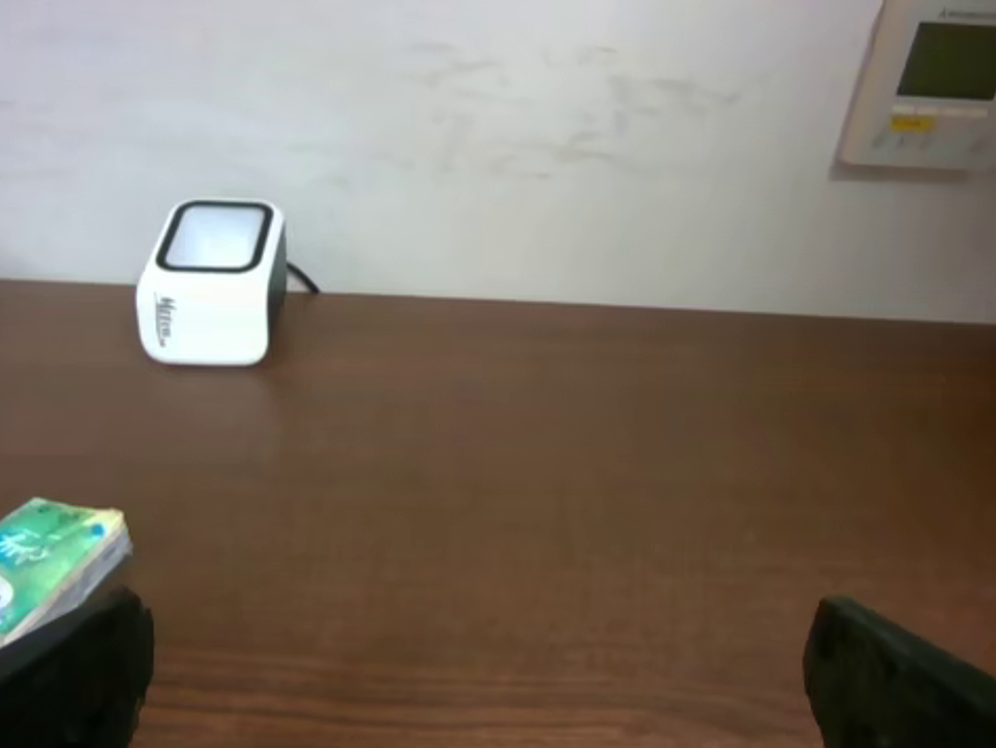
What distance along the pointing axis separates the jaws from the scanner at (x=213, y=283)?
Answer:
approximately 38.6 centimetres
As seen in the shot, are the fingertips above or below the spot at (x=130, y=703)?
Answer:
above
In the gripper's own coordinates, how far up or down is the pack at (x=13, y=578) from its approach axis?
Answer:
11.8 centimetres down
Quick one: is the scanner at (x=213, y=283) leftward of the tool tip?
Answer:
yes
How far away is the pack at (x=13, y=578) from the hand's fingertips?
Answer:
approximately 26.6 centimetres
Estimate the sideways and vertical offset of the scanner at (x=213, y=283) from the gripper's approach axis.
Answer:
18.5 centimetres left, 6.7 centimetres down
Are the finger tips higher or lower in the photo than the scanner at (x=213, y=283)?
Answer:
lower
